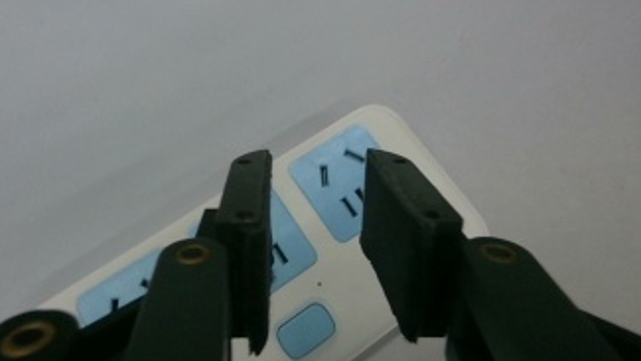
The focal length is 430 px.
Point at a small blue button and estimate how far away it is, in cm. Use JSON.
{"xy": [306, 330], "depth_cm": 13.9}
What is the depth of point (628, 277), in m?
0.177
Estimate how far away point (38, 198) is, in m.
0.181
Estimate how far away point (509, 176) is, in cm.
19.1
